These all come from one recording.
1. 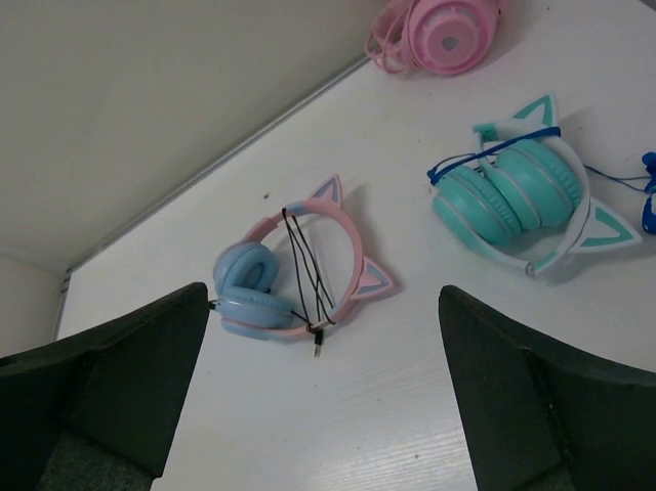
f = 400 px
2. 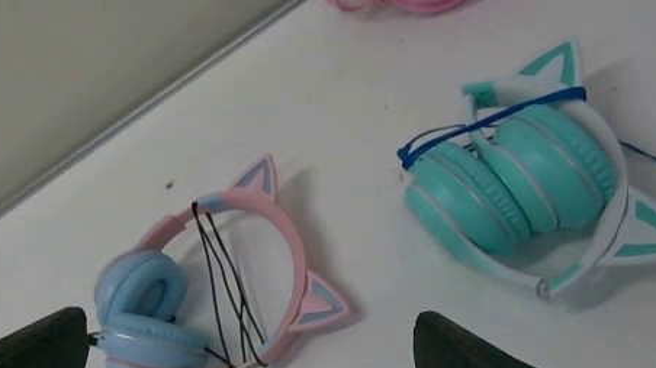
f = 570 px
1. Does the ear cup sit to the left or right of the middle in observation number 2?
Right.
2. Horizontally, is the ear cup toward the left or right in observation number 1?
Right.
